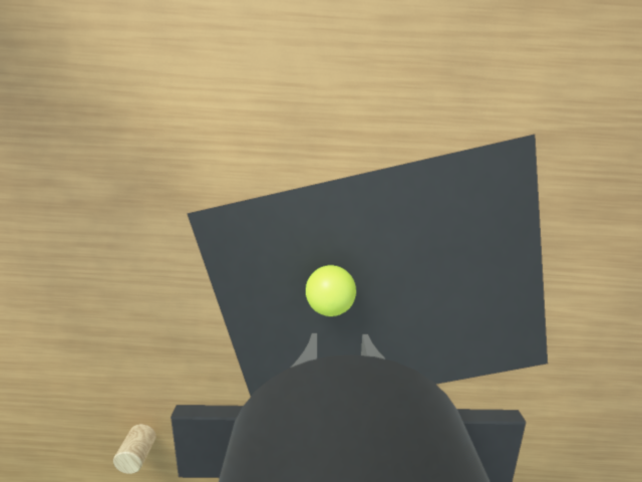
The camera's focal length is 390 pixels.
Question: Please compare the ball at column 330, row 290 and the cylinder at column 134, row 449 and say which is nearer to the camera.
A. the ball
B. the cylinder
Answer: A

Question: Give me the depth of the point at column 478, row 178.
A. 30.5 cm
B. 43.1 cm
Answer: A

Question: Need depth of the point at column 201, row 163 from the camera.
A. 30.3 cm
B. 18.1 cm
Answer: A

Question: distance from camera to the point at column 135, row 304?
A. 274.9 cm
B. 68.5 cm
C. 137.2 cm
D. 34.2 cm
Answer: D

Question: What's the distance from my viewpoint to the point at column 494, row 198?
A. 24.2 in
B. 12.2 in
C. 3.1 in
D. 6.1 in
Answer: B

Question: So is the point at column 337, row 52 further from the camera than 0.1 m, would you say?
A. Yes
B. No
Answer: A

